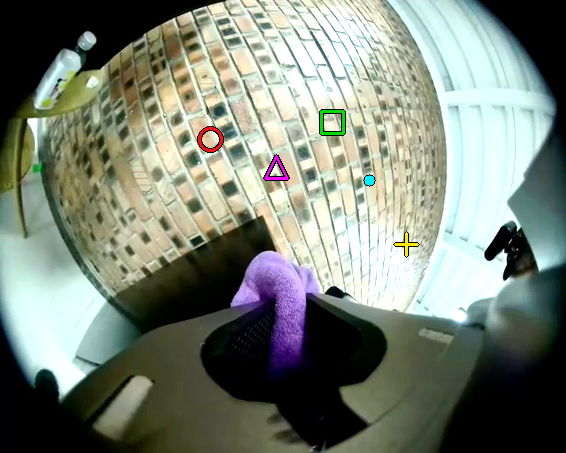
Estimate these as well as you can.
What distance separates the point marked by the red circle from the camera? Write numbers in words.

thirty centimetres

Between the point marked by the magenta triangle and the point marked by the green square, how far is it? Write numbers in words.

twenty-five centimetres

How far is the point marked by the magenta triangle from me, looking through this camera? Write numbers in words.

thirty-eight centimetres

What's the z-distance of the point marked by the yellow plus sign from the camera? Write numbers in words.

seventy-three centimetres

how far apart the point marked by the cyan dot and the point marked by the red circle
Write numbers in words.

fifty-seven centimetres

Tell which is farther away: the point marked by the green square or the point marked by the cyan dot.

the point marked by the cyan dot

